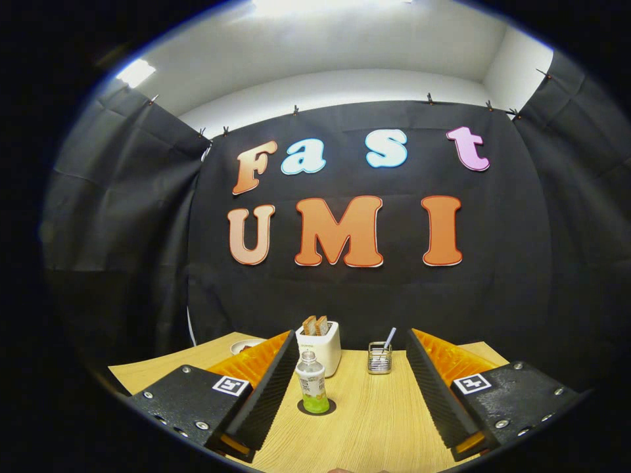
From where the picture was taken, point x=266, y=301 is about 87.4 centimetres away.
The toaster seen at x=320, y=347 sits 49.2 centimetres from the camera.
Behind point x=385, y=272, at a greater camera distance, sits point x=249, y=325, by 19.9 centimetres.
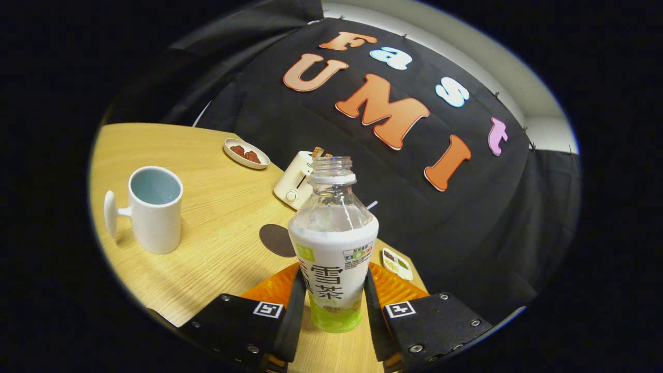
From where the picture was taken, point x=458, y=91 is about 54.7 centimetres away.
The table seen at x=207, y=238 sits 18.5 centimetres from the camera.
